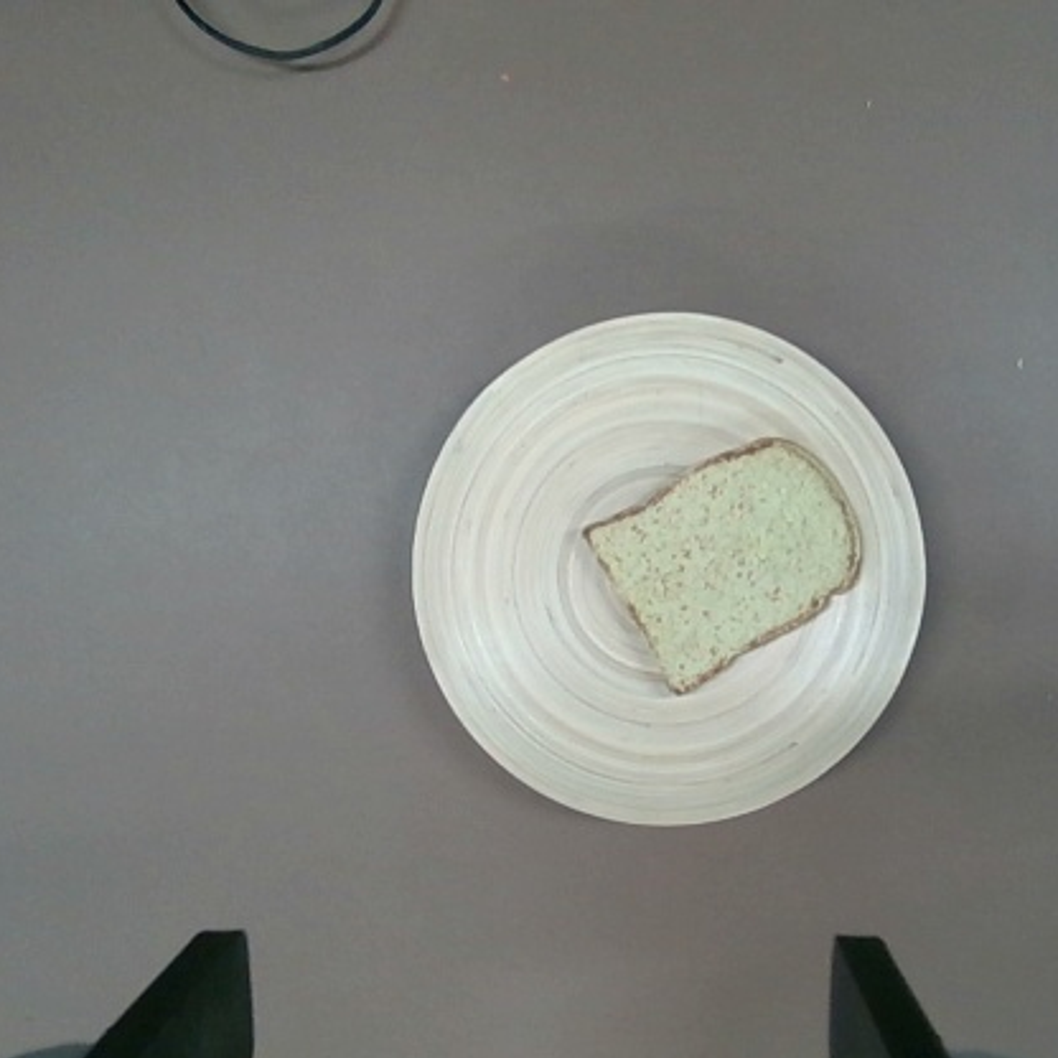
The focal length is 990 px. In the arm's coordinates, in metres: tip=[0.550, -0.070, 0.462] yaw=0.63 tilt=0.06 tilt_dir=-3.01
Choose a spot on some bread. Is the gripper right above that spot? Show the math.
Bread: at (733, 558)
Spot straight below the gripper: (625, 676)
Offset right in the image ≈ 0.066 m
Offset up in the image ≈ 0.072 m
Image right, in the arm's axes = (cos(yaw), sin(yaw)) = (cos(0.63), sin(0.63)) = (0.808, 0.589)
Image up, in the arm's axes = (-sin(yaw), cos(yaw)) = (-0.589, 0.808)
Move = offset right × image right + offset up × image up = 0.066 × (0.808, 0.589) + 0.072 × (-0.589, 0.808) = (0.011, 0.097) m
Goal = tip + move = (0.550, -0.070) + (0.011, 0.097) = (0.561, 0.027) m
Length of the move = √(0.011² + 0.097²) = 0.098 m
Lined up (within 0.02 m)? 0.098 ≥ 0.02, so no
